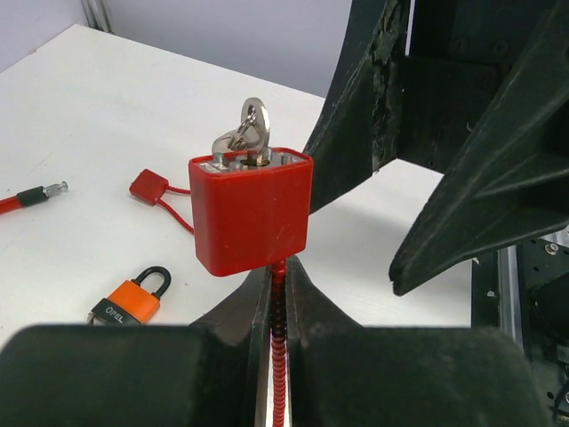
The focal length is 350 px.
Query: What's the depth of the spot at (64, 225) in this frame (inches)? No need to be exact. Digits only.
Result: 15
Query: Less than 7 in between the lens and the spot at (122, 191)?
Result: No.
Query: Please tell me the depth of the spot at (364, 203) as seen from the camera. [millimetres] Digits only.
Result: 439
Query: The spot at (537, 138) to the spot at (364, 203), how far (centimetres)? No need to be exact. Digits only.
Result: 33
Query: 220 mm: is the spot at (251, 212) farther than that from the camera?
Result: No.
